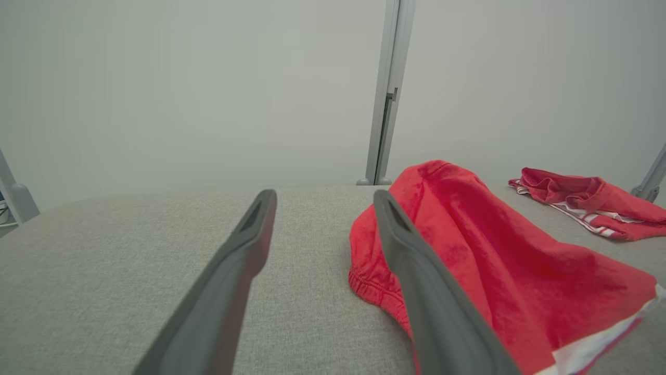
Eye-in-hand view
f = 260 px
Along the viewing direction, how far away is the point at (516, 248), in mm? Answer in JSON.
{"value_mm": 206}
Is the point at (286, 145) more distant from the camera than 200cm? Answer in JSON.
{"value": false}
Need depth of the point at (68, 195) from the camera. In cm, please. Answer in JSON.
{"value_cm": 70.3}
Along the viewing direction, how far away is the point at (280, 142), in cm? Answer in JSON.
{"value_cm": 69.9}
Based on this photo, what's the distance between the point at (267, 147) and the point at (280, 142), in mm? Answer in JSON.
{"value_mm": 39}
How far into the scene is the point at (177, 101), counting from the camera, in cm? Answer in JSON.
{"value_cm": 62.5}
